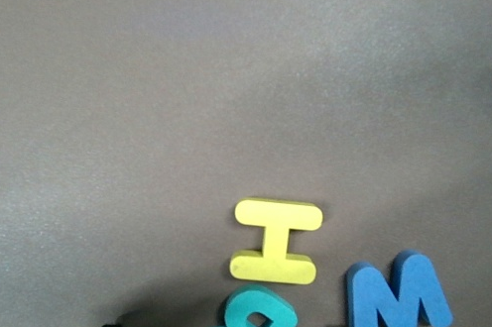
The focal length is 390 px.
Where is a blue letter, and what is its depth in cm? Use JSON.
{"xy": [415, 295], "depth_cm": 14.4}
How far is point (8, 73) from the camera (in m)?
0.139
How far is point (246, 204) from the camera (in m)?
0.139
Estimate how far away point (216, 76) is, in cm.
14.2
